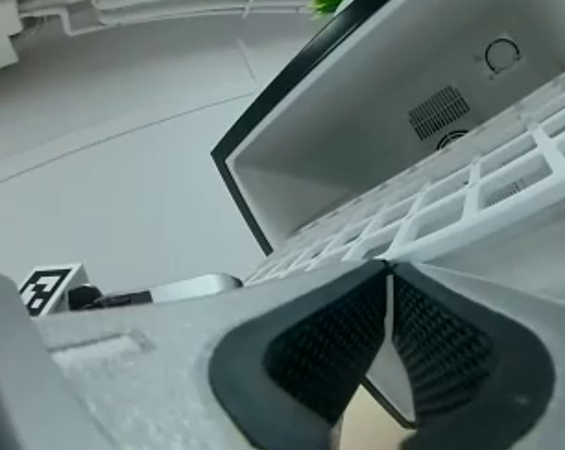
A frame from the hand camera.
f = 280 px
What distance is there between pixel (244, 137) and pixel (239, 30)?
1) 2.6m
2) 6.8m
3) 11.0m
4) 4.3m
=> 1) 2.6m
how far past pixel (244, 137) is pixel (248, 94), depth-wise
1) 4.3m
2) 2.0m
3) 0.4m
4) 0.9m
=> 2) 2.0m
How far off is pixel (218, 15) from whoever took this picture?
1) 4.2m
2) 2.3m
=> 2) 2.3m
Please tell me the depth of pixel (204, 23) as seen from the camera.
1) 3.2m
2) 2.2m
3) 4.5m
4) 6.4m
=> 2) 2.2m
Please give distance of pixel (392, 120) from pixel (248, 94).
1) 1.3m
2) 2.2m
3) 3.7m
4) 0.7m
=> 2) 2.2m
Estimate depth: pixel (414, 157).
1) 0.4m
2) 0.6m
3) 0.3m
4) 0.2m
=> 1) 0.4m
